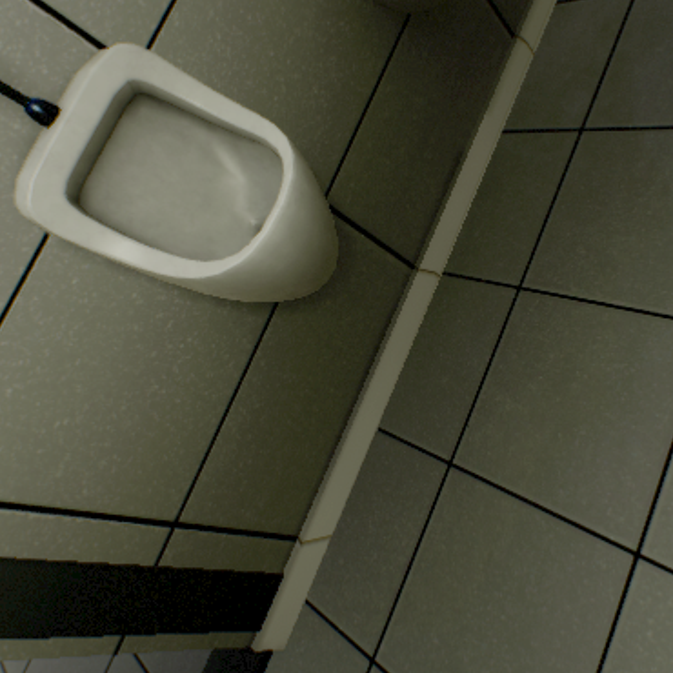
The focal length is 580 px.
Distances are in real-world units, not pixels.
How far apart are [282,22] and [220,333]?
699mm

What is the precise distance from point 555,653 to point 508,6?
175 cm

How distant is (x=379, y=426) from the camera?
1.71 metres

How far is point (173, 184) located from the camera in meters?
1.17

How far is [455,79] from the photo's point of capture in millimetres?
1617

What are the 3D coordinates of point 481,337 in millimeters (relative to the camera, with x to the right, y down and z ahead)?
(402, 0, 1554)

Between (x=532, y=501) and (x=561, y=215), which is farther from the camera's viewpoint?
(x=561, y=215)

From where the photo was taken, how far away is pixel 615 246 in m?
1.35

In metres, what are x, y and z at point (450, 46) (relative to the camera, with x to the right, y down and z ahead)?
(0.33, -0.83, 1.58)

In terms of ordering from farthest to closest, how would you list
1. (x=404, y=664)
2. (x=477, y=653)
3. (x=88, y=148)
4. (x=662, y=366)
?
(x=404, y=664) > (x=477, y=653) > (x=662, y=366) > (x=88, y=148)

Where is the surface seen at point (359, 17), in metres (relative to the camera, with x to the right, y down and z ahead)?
(0.06, -0.78, 1.38)

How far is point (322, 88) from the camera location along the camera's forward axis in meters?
1.37

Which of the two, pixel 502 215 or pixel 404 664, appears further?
pixel 502 215

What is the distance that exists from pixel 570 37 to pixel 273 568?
1788mm

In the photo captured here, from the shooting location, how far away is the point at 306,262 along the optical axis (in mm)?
1093

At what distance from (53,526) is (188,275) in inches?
23.1

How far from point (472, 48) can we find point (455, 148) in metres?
0.29

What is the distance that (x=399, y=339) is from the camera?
1.68m

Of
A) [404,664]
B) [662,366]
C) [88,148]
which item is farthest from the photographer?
[404,664]

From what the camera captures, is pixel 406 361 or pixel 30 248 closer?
pixel 30 248

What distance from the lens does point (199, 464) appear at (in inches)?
55.4

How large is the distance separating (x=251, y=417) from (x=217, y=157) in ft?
2.01

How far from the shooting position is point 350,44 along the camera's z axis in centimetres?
138
